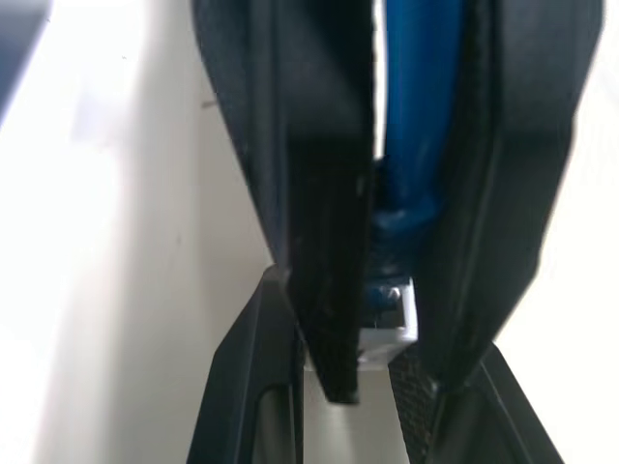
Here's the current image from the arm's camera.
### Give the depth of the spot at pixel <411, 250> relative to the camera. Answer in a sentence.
The spot at pixel <411, 250> appears at a camera distance of 0.057m.

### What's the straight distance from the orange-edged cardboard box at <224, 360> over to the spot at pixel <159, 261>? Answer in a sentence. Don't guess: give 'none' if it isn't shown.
none

